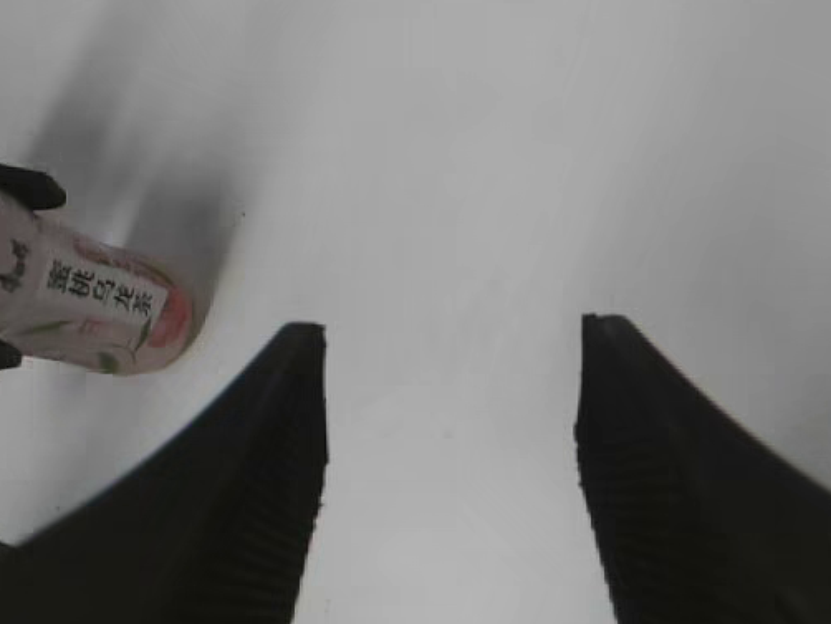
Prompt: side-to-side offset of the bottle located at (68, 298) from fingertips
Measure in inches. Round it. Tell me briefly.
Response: Maybe 6 in to the left.

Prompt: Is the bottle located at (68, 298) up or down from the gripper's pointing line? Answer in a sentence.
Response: Go down.

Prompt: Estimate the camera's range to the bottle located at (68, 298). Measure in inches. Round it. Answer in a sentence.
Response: It's about 13 in away.

